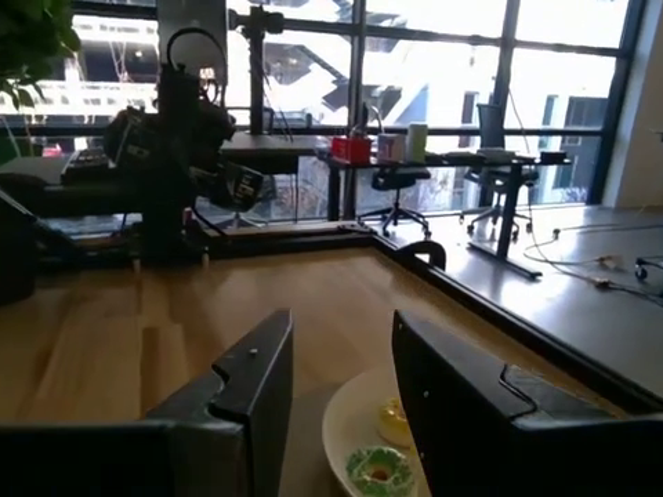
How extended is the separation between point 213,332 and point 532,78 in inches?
177.69

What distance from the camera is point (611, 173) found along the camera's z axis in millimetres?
4741

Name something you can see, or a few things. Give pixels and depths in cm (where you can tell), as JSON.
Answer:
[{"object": "yellow donut", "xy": [394, 418]}, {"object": "green donut", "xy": [380, 470], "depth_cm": 30.3}]

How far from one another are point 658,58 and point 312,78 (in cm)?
334.5

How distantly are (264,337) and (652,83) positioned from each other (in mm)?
5522

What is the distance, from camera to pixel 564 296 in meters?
2.705

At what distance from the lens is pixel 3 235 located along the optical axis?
0.528 m

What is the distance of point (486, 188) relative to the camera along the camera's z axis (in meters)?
3.747

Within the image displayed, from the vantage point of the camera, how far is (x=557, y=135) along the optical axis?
4.483 meters

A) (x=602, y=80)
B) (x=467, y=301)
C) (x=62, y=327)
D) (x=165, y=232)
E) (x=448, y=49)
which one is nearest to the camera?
(x=62, y=327)

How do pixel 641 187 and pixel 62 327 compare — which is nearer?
pixel 62 327

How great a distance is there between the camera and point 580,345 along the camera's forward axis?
7.003 ft

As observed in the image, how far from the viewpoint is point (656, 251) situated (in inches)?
139.83

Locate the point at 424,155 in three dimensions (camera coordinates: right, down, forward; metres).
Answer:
(0.564, -0.568, 2.762)

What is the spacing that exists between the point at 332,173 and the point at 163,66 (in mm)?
2484

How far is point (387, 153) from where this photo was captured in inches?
107.51

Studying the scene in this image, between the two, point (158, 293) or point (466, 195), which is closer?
point (158, 293)

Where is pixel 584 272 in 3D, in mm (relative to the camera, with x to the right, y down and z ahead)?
(1696, 163, 3080)
